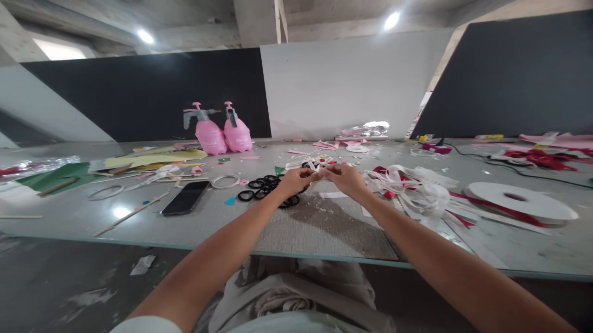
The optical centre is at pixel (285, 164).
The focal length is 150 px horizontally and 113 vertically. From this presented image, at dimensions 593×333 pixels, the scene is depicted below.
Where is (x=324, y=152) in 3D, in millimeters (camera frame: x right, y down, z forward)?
(200, -86, 761)

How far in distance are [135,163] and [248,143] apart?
552 millimetres

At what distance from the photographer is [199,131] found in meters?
0.725

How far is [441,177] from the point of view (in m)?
0.432

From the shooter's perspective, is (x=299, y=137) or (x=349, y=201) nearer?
(x=349, y=201)

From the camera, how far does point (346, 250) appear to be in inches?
10.62

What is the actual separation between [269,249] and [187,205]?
28.5 cm

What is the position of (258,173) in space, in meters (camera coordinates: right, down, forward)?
(-0.108, 0.044, 0.566)

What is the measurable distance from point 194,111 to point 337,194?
2.497ft

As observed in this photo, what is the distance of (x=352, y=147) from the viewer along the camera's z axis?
2.657ft

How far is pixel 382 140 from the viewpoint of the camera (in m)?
0.947

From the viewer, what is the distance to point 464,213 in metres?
0.337

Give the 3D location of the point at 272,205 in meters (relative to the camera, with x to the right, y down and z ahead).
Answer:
(-0.030, 0.112, 0.309)

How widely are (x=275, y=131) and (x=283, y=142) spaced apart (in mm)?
123

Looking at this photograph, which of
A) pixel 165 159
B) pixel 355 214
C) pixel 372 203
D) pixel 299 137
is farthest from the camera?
pixel 299 137

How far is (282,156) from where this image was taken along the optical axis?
0.732 metres

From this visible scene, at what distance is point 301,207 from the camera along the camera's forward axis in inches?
14.94

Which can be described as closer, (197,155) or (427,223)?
(427,223)

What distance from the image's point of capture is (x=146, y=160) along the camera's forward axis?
747mm

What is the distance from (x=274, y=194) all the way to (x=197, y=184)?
1.034 ft

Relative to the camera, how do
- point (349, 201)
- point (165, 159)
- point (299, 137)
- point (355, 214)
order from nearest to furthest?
point (355, 214)
point (349, 201)
point (165, 159)
point (299, 137)

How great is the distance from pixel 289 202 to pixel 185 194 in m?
0.316

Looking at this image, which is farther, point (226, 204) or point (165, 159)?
point (165, 159)
